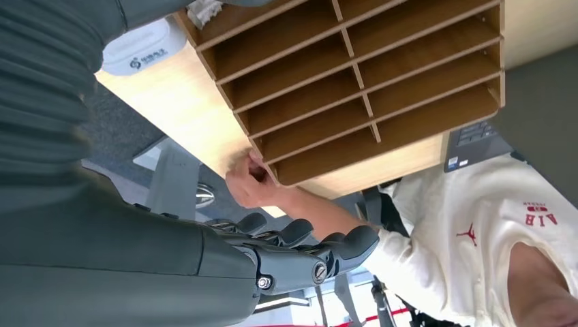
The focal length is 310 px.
The 3D distance between the spot at <394, 259> and the spot at <421, 127> comes to 36 cm.
The distance from the camera to the spot at <427, 279> is 60 cm.
Measured in 3D, the distance from the spot at <427, 279> to the spot at <390, 136> is 40 cm.
